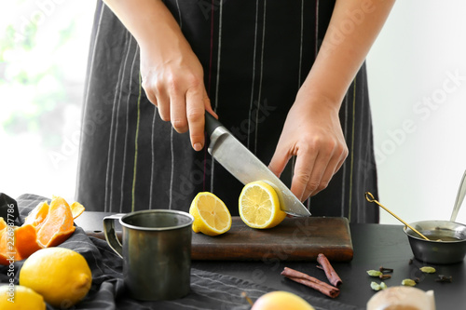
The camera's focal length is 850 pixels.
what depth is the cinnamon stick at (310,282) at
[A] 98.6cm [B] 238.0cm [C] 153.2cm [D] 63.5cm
A
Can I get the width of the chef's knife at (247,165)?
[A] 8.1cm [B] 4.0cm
B
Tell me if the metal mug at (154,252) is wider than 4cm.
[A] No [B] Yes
B
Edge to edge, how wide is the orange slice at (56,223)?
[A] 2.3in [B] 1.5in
B
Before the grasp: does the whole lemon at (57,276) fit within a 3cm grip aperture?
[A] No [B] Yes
A
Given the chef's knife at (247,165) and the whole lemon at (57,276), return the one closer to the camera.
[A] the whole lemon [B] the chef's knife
A
